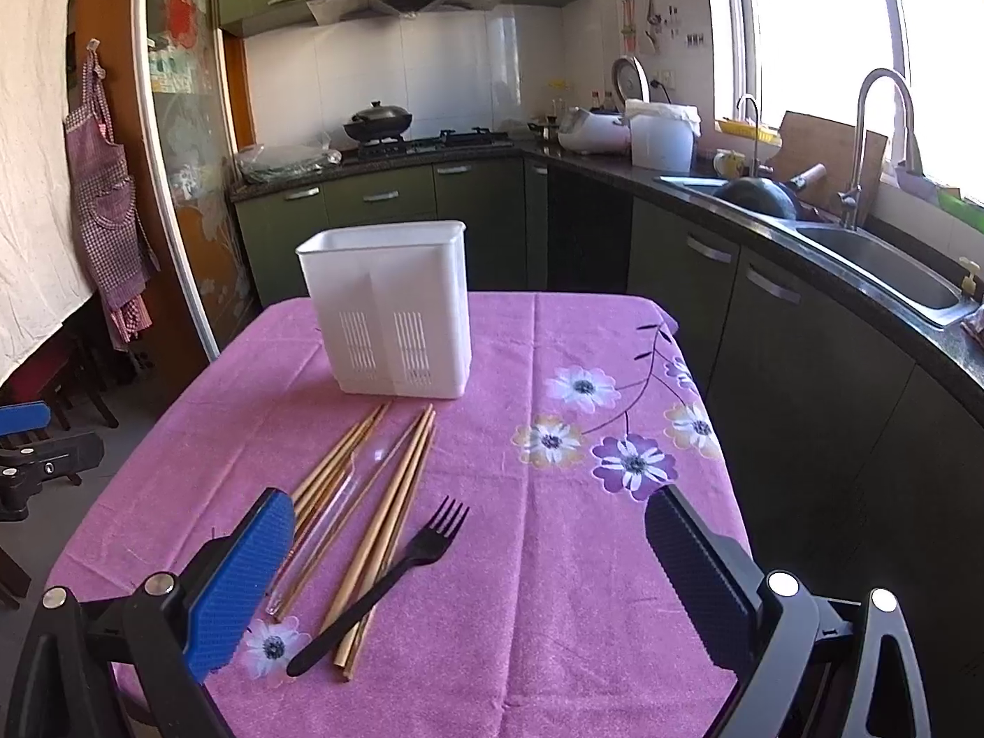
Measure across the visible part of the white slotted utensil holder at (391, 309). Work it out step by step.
Physical size ≈ 16.7 cm
Edge pixels: (380, 224), (389, 396)
Size in pixels = √((389 − 380)² + (396 − 224)²) = 172 px
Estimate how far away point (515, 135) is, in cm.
201.8
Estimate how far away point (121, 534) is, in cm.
28.4
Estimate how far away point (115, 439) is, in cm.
147.5
